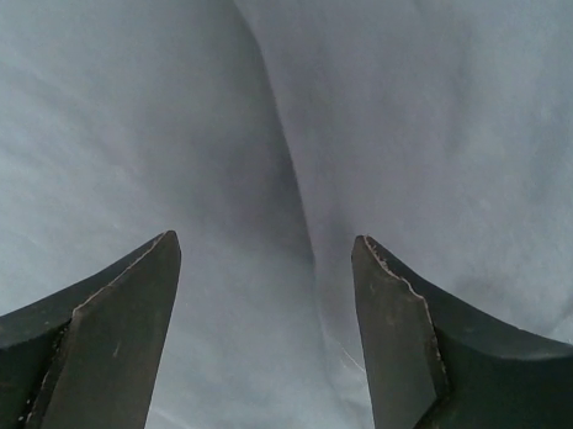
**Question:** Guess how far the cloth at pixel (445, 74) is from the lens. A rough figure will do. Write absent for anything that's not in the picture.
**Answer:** approximately 16 cm

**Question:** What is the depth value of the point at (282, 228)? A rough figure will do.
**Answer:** approximately 19 cm

